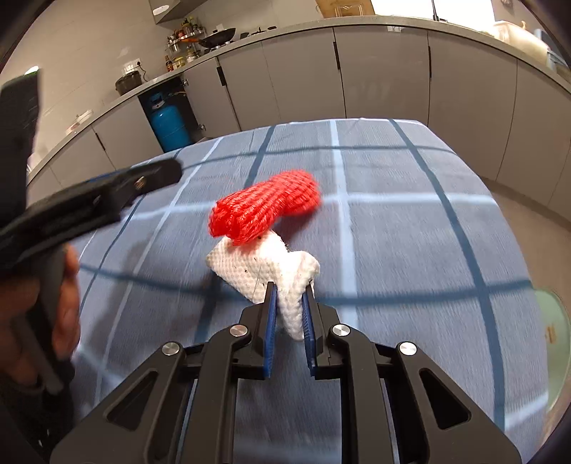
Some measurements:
The point at 269,362 has a depth from the camera of 6.6 cm.
From the viewpoint of this photo, the point at 387,57 is 64.2 cm away.
The point at 252,260 lies at roughly 13.5 cm from the camera.
The distance from the camera to the point at 215,145 is 36.5 cm.
Measured from the camera, the point at 141,202 is 30.6 cm away.
